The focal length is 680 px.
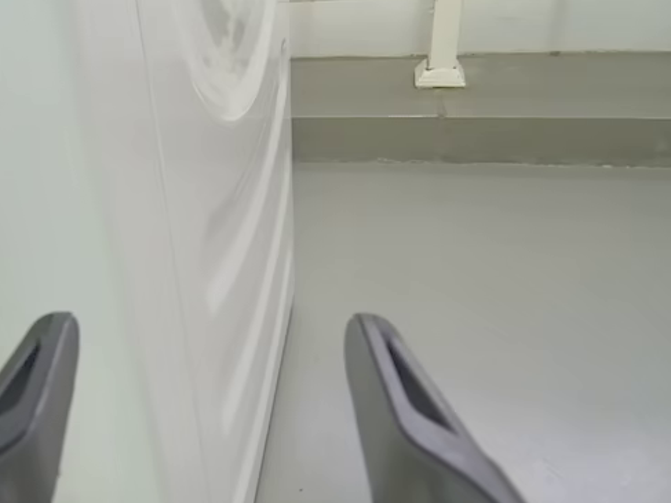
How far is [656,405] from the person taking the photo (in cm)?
66.7

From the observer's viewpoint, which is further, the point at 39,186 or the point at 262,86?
the point at 262,86

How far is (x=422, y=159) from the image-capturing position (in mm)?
1024

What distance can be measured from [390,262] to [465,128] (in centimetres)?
28.2

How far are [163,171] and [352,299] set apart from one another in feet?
1.789

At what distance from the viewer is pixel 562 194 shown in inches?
38.22

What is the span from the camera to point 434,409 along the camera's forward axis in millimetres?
84

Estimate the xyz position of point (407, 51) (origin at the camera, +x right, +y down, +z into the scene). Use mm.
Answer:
(113, -326, 1123)

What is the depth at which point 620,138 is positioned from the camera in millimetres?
1051

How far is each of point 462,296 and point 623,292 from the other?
0.562 feet

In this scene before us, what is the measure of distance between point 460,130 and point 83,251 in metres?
0.869

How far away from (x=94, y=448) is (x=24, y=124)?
0.141 metres

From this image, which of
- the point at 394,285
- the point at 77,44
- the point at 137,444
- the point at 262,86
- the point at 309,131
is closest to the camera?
the point at 77,44

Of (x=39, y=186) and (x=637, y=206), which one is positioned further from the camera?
(x=637, y=206)

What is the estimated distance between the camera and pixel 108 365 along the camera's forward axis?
22.7 cm

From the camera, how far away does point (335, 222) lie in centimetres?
90.4

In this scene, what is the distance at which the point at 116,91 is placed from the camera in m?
0.185

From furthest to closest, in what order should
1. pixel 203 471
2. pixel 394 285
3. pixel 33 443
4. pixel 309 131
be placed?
pixel 309 131, pixel 394 285, pixel 203 471, pixel 33 443

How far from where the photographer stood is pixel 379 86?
1.072m

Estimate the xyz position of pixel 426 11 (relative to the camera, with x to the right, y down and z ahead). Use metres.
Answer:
(0.137, -0.372, 1.071)

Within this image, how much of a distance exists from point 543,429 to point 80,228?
1.753ft

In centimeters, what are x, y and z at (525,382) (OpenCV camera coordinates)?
(17.3, 12.2, 68.4)

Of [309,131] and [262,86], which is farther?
[309,131]
